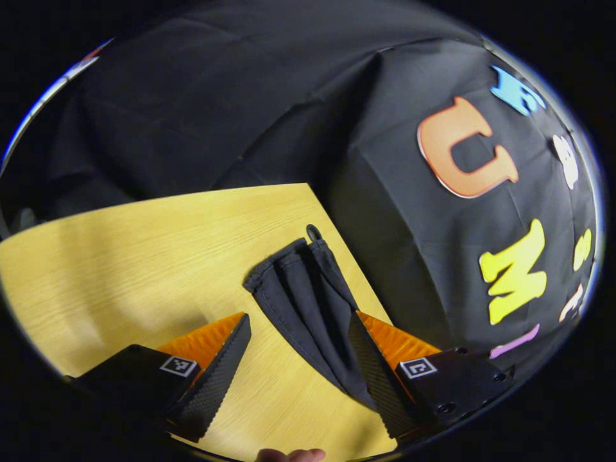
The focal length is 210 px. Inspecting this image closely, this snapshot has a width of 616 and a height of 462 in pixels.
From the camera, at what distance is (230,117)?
1.494ft

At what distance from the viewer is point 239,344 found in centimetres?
10.7

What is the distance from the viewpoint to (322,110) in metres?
0.504

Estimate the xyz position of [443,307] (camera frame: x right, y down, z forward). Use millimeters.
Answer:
(415, 262, 486)

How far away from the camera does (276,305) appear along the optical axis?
0.777 ft

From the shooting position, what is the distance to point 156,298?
13.0 centimetres

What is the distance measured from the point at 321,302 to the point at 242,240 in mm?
166

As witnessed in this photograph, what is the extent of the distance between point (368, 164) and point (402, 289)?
406mm

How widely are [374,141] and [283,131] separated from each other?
271 millimetres

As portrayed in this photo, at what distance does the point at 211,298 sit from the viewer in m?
0.177

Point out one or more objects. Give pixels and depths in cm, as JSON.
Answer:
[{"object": "cuffs", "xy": [287, 263], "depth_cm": 29.5}]

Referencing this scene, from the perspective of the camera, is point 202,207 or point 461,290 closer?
point 202,207

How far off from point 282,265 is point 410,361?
0.235m

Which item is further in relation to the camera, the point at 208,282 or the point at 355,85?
the point at 355,85

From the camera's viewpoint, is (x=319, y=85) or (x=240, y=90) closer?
(x=240, y=90)

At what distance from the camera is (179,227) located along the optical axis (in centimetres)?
18.7

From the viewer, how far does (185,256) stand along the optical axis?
0.580ft

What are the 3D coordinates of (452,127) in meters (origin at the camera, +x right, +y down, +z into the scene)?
(0.392, -0.323, 0.385)
